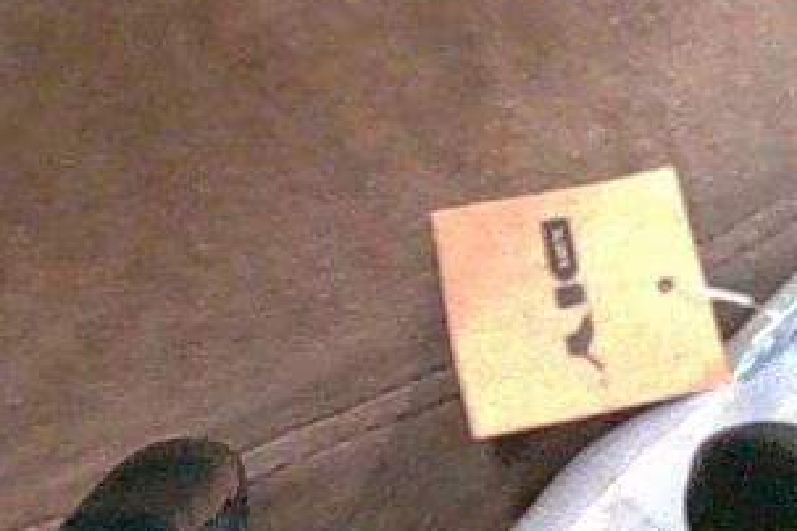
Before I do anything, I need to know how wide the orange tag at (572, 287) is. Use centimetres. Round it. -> Looks like 5 cm.
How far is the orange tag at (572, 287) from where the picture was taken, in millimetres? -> Maybe 188 mm.
